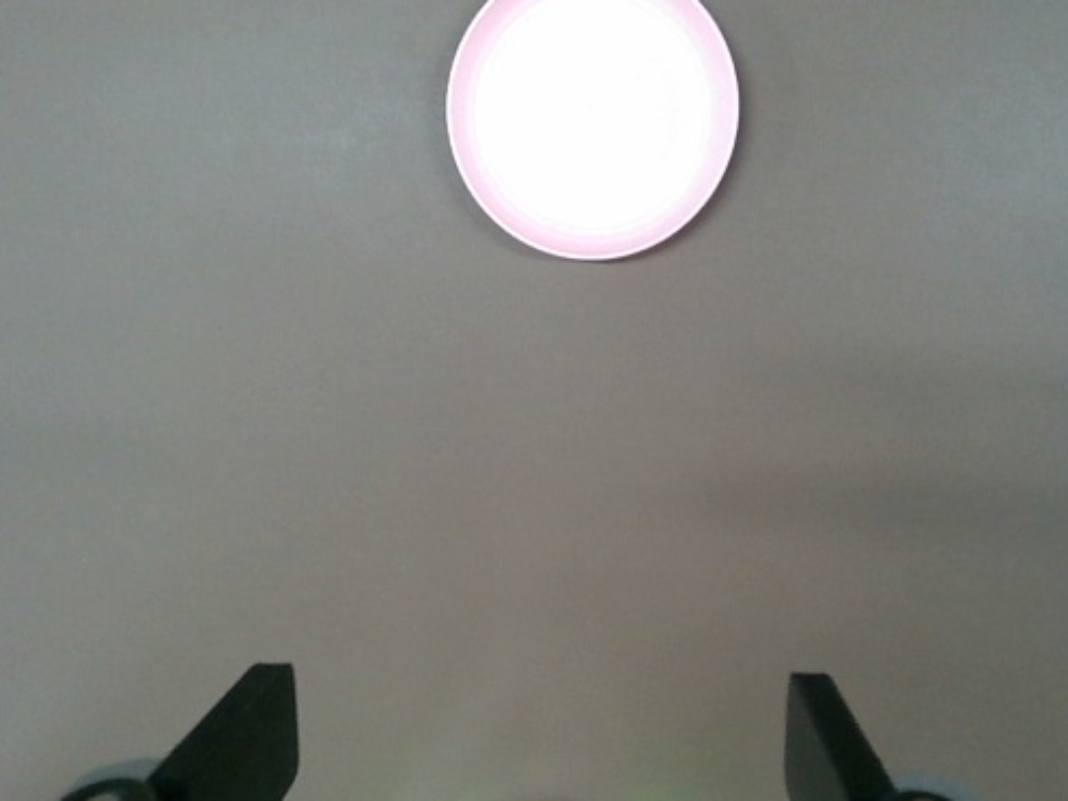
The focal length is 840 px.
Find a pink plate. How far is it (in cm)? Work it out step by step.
Location: (595, 104)
Edge pixels: (487, 212), (696, 3)
Apparent size = sqrt((696 - 487)**2 + (212 - 3)**2) = 296 px
True size ~ 19.6 cm
Distance from the camera = focal length * true size / apparent size = 840 * 19.6 / 296 = 55.6 cm
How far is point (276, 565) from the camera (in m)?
0.674
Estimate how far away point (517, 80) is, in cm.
57.9
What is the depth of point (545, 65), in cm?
57.6
